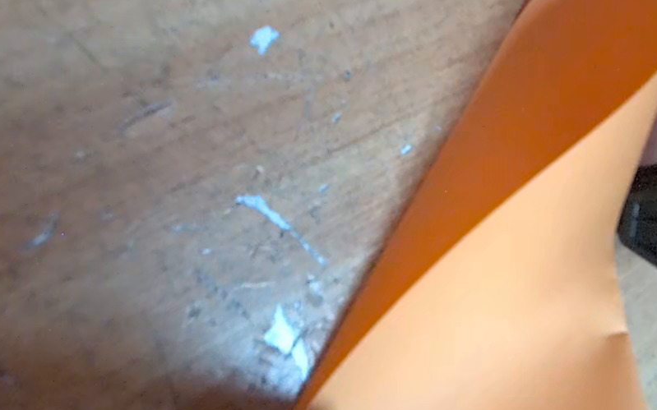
Input: Could you tell me how far apart the spot at (502, 287) and the spot at (462, 96) really are? (in inches) Use a full sentence.
Output: The Euclidean distance from the spot at (502, 287) to the spot at (462, 96) measures 1.5 in.
Input: need distance the spot at (377, 228) to the spot at (100, 200)
(in inches) Use a full sentence.
Output: From the spot at (377, 228) to the spot at (100, 200) it is 1.9 in.
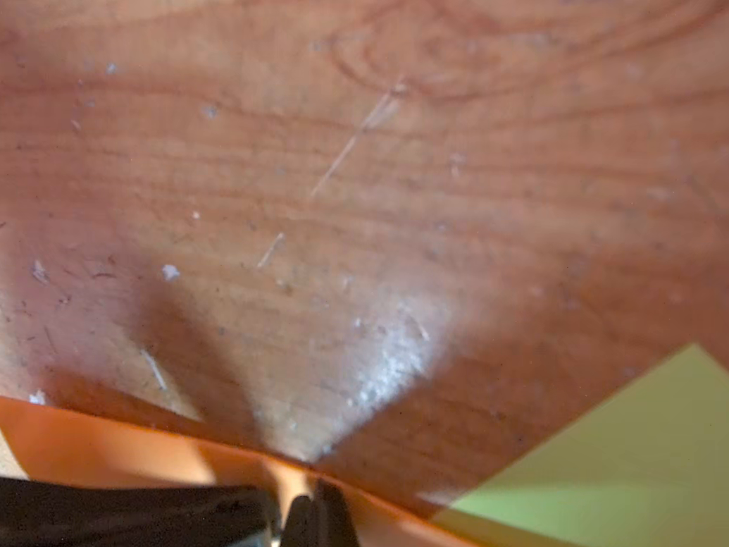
Input: Could you tell me how far apart the spot at (327, 457) and the spot at (202, 512) really are? (in inches) Use a full sentence.
Output: The Euclidean distance from the spot at (327, 457) to the spot at (202, 512) measures 1.0 in.
Input: need distance the spot at (15, 141) to the spot at (15, 378)
(in inches) Use a full sentence.
Output: From the spot at (15, 141) to the spot at (15, 378) it is 3.1 in.
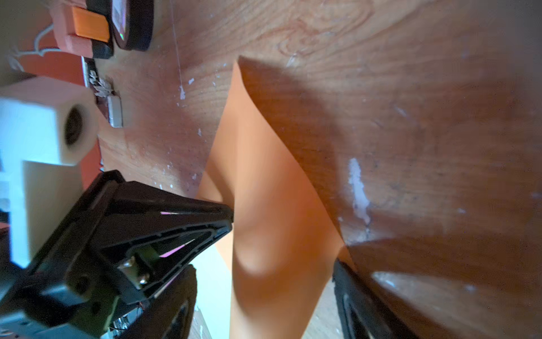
Input: Could you tell me how far apart the spot at (249, 23) and the spot at (163, 135) really are? (in inches) Use a full sentence.
Output: The Euclidean distance from the spot at (249, 23) to the spot at (163, 135) measures 6.7 in.
Input: need distance the spot at (100, 308) to the spot at (103, 28)
(in inches) Use a full sentence.
Output: From the spot at (100, 308) to the spot at (103, 28) it is 15.0 in.
